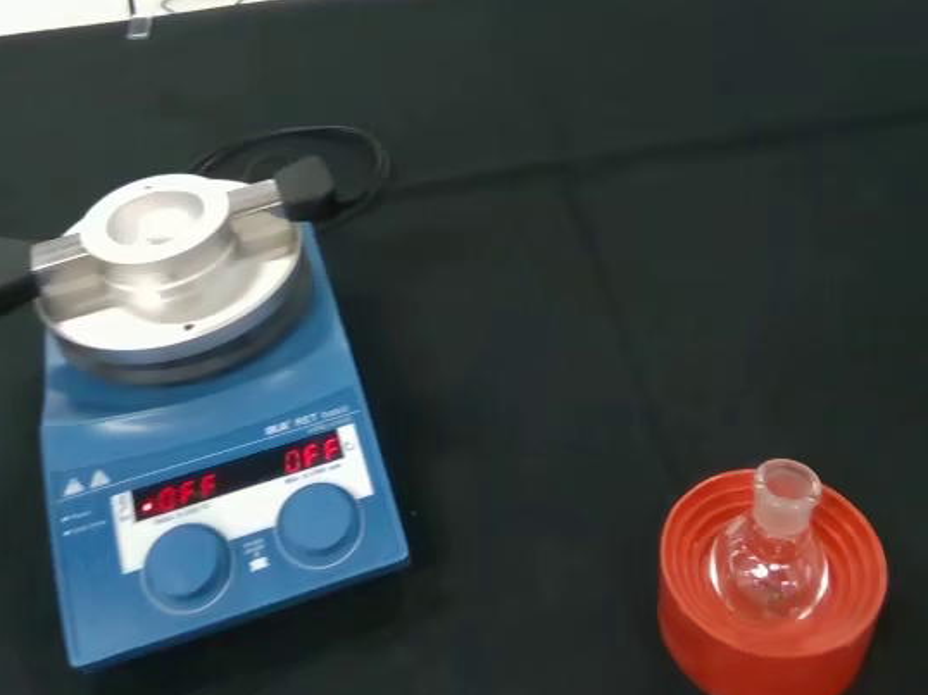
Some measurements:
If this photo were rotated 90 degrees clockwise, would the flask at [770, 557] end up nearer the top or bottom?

Bottom

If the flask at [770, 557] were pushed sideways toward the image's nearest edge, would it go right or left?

Right

